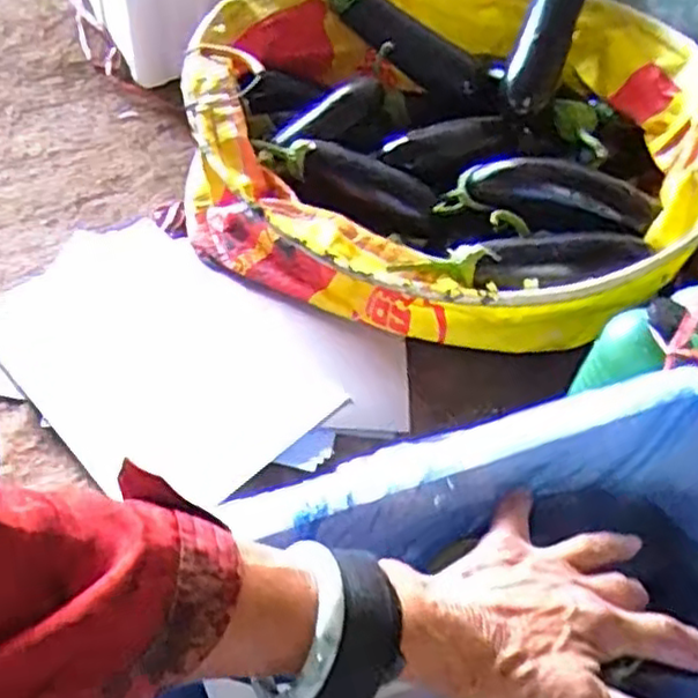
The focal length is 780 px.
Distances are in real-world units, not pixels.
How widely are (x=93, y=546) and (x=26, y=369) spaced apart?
71.7cm

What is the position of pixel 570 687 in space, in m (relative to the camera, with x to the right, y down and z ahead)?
(0.091, 0.140, 0.331)

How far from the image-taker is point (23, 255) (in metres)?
0.949

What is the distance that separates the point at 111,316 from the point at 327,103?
38.9cm

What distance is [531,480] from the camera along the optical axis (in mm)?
460

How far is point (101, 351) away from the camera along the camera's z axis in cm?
93.6

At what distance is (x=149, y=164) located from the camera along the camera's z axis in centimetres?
107.3

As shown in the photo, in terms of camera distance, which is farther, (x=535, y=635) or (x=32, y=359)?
(x=32, y=359)

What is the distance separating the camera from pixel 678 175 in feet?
2.832

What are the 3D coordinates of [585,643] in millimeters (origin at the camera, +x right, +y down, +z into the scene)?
(104, 129, 352)

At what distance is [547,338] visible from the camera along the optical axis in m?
0.852

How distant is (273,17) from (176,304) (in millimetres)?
401

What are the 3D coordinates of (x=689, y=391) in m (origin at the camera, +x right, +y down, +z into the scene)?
(0.203, 0.025, 0.477)

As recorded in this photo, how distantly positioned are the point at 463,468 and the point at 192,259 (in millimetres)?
586

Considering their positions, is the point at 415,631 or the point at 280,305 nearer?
the point at 415,631

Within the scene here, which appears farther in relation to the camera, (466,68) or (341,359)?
(466,68)

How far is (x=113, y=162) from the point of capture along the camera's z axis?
1073 mm

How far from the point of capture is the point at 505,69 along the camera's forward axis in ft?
3.325

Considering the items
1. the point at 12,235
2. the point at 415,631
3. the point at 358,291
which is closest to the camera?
the point at 415,631

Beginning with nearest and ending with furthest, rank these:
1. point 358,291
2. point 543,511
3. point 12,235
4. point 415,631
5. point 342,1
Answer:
point 415,631, point 543,511, point 358,291, point 12,235, point 342,1

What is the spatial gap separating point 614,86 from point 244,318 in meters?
0.587

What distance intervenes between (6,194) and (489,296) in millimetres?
661

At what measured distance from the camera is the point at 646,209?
871 mm
